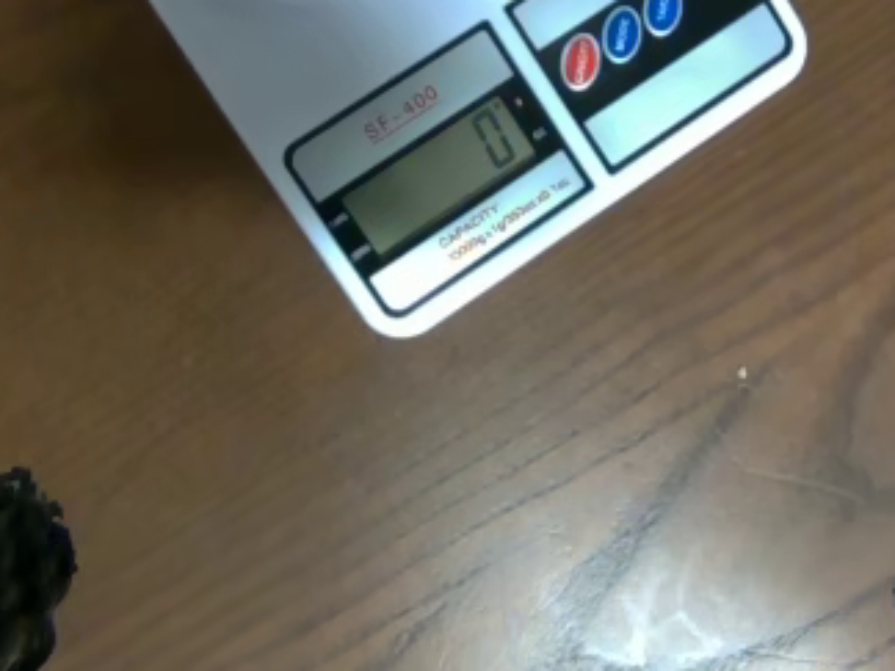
The distance separating the display from the fingertips is one hundred sixty-two millimetres.
The blue MODE button at (664, 4) is located one hundred ninety-three millimetres from the end effector's fingertips.
